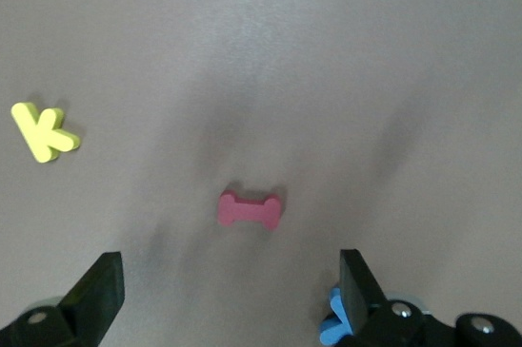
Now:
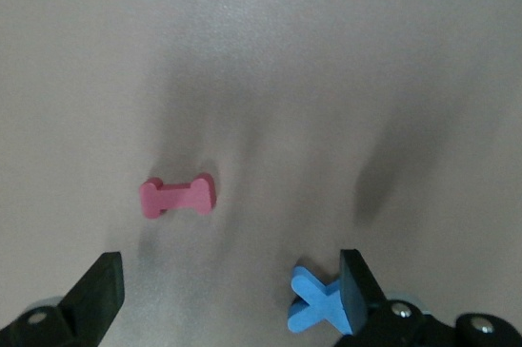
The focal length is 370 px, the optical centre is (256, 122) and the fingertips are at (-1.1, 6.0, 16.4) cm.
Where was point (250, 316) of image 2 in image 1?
[286, 324]
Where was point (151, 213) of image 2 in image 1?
[225, 221]
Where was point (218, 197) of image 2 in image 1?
[283, 215]
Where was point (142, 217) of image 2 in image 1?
[215, 223]
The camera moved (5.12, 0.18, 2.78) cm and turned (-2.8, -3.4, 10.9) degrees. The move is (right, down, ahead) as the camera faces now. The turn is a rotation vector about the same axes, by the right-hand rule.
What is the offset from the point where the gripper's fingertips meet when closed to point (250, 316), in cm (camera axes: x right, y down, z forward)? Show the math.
In image 1: (286, 324)
Lens distortion: small
Without the rotation = (286, 324) rotated by (2.8, 3.4, -10.9) degrees = (343, 292)
Shift in x = 343 − 250 = 93 px
Pixels from centre = 343 − 256 = 87 px
Depth = (focal length × move right − pixels from centre × move ahead) ÷ shift = (370 × 5.12 − 87 × 2.78) ÷ 93 = (1894.4 − 241.86) ÷ 93 = 1652.54 ÷ 93 = 17.8 cm
Right of the camera = (x − centre x) × depth ÷ focal length = (250 − 256) × 17.8 ÷ 370 = -0.3 cm
Down from the camera = (y − centre y) × depth ÷ focal length = (316 − 122) × 17.8 ÷ 370 = 9.3 cm
Offset = (right, down, depth) − fingertips = (-0.3, 9.3, 17.8) − (-1.1, 6.0, 16.4) = (0.8, 3.3, 1.4) cm
Is that point where the fingertips would close? no
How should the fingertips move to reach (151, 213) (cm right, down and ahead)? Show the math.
In image 1: (225, 221)
Lens distortion: small
Without the rotation = (225, 221) rotated by (2.8, 3.4, -10.9) degrees = (264, 204)
Shift in x = 264 − 151 = 113 px
Pixels from centre = 264 − 256 = 8 px
Depth = (focal length × move right − pixels from centre × move ahead) ÷ shift = (370 × 5.12 − 8 × 2.78) ÷ 113 = (1894.4 − 22.24) ÷ 113 = 1872.16 ÷ 113 = 16.6 cm
Right of the camera = (x − centre x) × depth ÷ focal length = (151 − 256) × 16.6 ÷ 370 = -4.7 cm
Down from the camera = (y − centre y) × depth ÷ focal length = (213 − 122) × 16.6 ÷ 370 = 4.1 cm
Offset = (right, down, depth) − fingertips = (-4.7, 4.1, 16.6) − (-1.1, 6.0, 16.4) = (-3.6, -1.9, 0.2) cm
Is that point where the fingertips would close? no
